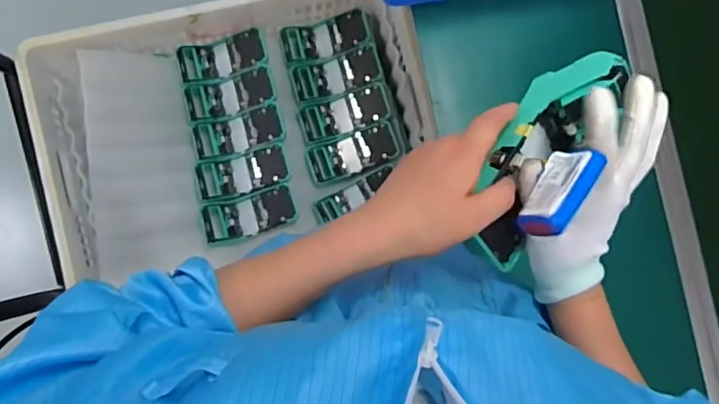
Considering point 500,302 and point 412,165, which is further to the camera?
point 500,302

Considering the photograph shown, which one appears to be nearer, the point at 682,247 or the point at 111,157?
the point at 682,247

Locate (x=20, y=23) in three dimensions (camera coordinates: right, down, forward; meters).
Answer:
(-0.950, -0.500, 1.517)

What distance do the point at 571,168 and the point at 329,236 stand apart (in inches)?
6.71

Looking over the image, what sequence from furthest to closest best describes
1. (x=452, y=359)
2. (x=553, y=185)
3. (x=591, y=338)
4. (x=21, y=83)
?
1. (x=21, y=83)
2. (x=591, y=338)
3. (x=553, y=185)
4. (x=452, y=359)

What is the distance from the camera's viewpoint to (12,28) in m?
1.506

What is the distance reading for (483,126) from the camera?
388mm

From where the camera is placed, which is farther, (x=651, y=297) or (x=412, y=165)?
(x=651, y=297)

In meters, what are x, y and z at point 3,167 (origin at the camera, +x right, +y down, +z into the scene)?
(-0.970, -0.093, 1.477)

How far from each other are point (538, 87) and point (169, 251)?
876 millimetres

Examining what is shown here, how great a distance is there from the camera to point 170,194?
3.590 feet

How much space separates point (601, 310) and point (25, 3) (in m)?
1.693

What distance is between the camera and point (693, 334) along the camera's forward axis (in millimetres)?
784

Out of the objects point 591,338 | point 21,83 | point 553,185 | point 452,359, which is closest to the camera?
point 452,359

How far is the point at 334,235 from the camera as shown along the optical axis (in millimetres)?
379

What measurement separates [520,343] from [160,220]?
932 millimetres

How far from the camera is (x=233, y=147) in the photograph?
107.5cm

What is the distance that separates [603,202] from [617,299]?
542 millimetres

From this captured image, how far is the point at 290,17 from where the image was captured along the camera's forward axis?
1037mm

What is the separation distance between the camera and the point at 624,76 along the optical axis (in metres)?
0.394

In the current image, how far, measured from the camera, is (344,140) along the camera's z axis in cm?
108.5

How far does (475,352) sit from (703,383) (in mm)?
692

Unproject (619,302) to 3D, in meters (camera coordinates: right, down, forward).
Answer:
(0.416, 0.161, 0.864)
